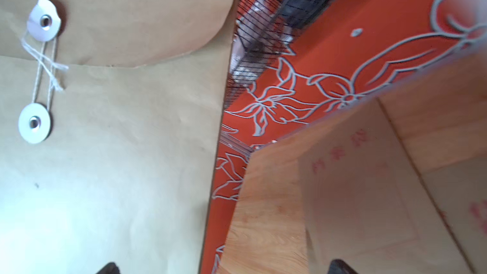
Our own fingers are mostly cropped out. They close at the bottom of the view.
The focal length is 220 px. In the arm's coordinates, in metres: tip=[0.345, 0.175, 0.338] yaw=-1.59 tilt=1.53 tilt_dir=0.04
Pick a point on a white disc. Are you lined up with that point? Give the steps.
White disc: at (34, 118)
Spot straight below the gripper: below the image
Offset right in the image: about -0.064 m
Offset up in the image: about 0.106 m
Image right, in the arm's axes = (cos(yaw), sin(yaw)) = (cos(-1.59), sin(-1.59)) = (-0.019, -1.000)
Image up, in the arm's axes = (-sin(yaw), cos(yaw)) = (1.000, -0.019)
Move = offset right * image right + offset up * image up = -0.064 * (-0.019, -1.000) + 0.106 * (1.000, -0.019) = (0.107, 0.062) m
Goal = tip + move = (0.345, 0.175) + (0.107, 0.062) = (0.452, 0.237) m
Length of the move = sqrt(0.107^2 + 0.062^2) = 0.124 m
Lined up (within 0.02 m)? 0.124 >= 0.02, so no
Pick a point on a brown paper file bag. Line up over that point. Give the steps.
Brown paper file bag: at (32, 213)
Spot straight below the gripper: below the image
Offset right in the image: about -0.109 m
Offset up in the image: about 0.063 m
Image right, in the arm's axes = (cos(yaw), sin(yaw)) = (cos(-1.59), sin(-1.59)) = (-0.019, -1.000)
Image up, in the arm's axes = (-sin(yaw), cos(yaw)) = (1.000, -0.019)
Move = offset right * image right + offset up * image up = -0.109 * (-0.019, -1.000) + 0.063 * (1.000, -0.019) = (0.065, 0.108) m
Goal = tip + move = (0.345, 0.175) + (0.065, 0.108) = (0.410, 0.283) m
Length of the move = sqrt(0.065^2 + 0.108^2) = 0.126 m
Lined up already (within 0.02 m)? 0.126 >= 0.02, so no
